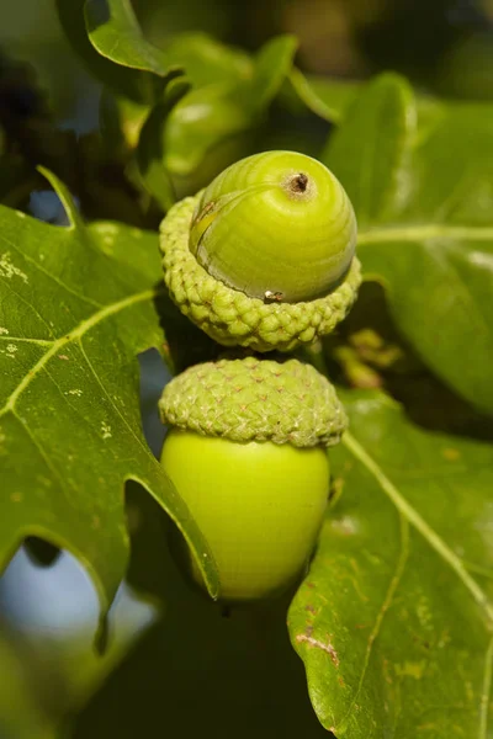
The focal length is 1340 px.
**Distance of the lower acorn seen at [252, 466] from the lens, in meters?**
0.139 m

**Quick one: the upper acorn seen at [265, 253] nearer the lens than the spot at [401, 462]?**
Yes

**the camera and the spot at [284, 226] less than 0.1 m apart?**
No

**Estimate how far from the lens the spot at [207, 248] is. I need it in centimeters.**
13.9 cm

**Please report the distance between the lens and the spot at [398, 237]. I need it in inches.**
7.3 in

